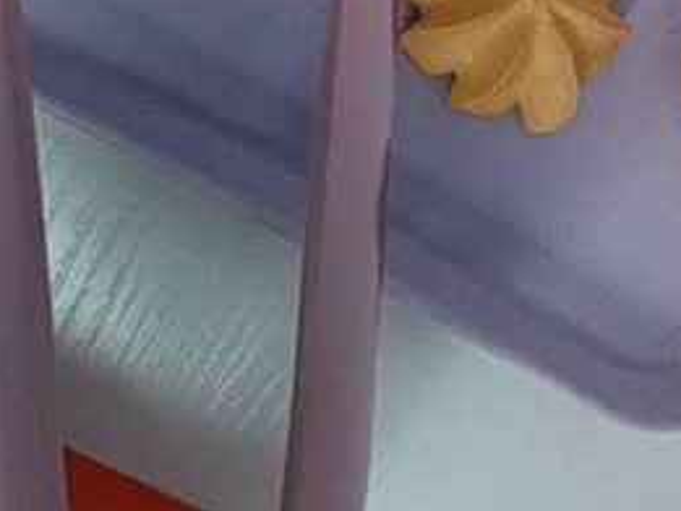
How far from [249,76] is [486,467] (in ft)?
0.311

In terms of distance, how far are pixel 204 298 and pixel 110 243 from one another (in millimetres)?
20

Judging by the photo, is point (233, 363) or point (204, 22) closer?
point (204, 22)

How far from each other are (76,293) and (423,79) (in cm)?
7.5

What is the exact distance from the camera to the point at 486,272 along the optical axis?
17.0 centimetres

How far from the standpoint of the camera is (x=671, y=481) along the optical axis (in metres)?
0.194

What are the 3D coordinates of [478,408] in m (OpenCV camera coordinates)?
(0.029, 0.031, 0.181)

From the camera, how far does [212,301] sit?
166 millimetres

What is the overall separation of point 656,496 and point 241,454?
0.318 ft

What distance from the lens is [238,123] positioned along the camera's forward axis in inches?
6.09

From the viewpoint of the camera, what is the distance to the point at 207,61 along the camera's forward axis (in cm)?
15.1

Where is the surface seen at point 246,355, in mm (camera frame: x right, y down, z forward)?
(-18, 19, 171)

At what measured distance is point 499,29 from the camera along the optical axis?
0.480 ft

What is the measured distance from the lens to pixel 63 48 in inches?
5.76

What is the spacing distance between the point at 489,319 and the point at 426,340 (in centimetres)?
1.5

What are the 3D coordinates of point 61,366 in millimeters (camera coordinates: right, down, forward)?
(-53, 21, 165)

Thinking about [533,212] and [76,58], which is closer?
[76,58]

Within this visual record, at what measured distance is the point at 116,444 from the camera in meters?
0.172

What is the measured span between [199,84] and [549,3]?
0.201ft

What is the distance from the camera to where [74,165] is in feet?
0.509
